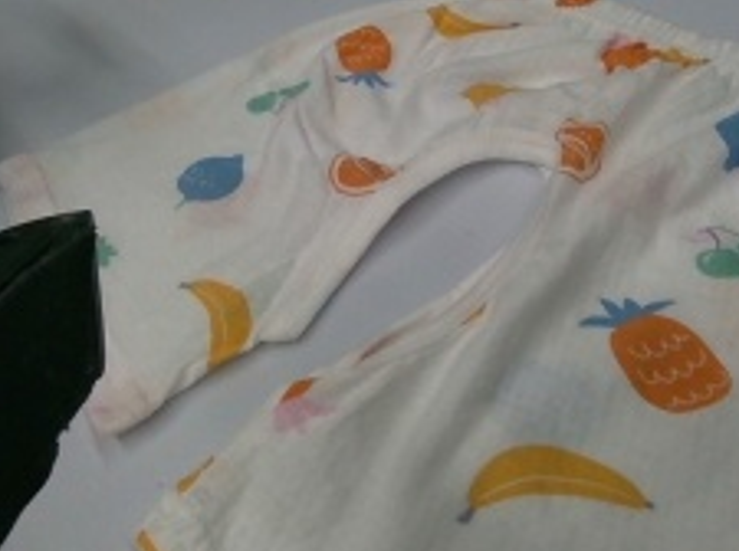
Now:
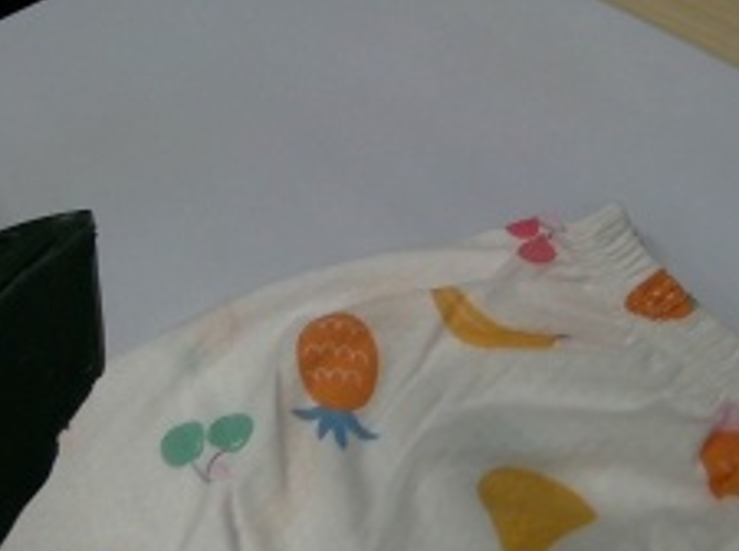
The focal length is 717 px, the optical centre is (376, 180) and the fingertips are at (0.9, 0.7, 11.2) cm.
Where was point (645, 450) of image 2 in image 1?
[567, 62]
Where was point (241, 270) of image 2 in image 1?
[291, 23]
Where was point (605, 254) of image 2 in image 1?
out of view
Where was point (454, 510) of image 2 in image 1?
[445, 103]
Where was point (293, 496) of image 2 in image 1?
[339, 113]
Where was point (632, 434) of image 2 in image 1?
[558, 56]
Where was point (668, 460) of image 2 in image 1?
[581, 64]
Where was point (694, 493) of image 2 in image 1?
[595, 72]
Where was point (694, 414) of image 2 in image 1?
[598, 42]
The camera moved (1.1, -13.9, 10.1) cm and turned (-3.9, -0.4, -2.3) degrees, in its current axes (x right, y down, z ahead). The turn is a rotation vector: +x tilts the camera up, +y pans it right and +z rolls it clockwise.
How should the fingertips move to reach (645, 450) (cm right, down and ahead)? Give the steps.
Same point in image 1: (567, 62)
Lens distortion: small
With the camera's turn undone = (567, 62) rotated by (3.9, 0.4, 2.3) degrees = (581, 19)
Disparity in y = 19 - 450 = -431 px
Pixels from centre = 19 - 180 = -161 px
Depth = (focal length * move down - pixels from centre * move ahead) / disparity = (717 * (-13.9) - (-161) * 10.1) / (-431) = (-9966.3 - (-1626.1)) / (-431) = -8340.2 / (-431) = 19.4 cm
Right of the camera = (x - centre x) * depth / focal length = (645 - 376) * 19.4 / 717 = 7.3 cm
Down from the camera = (y - centre y) * depth / focal length = (450 - 180) * 19.4 / 717 = 7.3 cm
From the fingertips = (right, down, depth) - fingertips = (7.3, 7.3, 19.4) - (0.9, 0.7, 11.2) = (6.4, 6.6, 8.2) cm
Would closing now pinch that exact spot? no
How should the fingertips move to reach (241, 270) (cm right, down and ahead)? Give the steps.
Same point in image 1: (291, 23)
Lens distortion: small
With the camera's turn undone = (291, 23) rotated by (3.9, 0.4, 2.3) degrees = (302, -32)
Disparity in y = -32 - 270 = -302 px
Pixels from centre = -32 - 180 = -212 px
Depth = (focal length * move down - pixels from centre * move ahead) / disparity = (717 * (-13.9) - (-212) * 10.1) / (-302) = (-9966.3 - (-2141.2)) / (-302) = -7825.1 / (-302) = 25.9 cm
Right of the camera = (x - centre x) * depth / focal length = (241 - 376) * 25.9 / 717 = -4.9 cm
Down from the camera = (y - centre y) * depth / focal length = (270 - 180) * 25.9 / 717 = 3.3 cm
From the fingertips = (right, down, depth) - fingertips = (-4.9, 3.3, 25.9) - (0.9, 0.7, 11.2) = (-5.8, 2.6, 14.7) cm
Would closing now pinch that exact spot? no
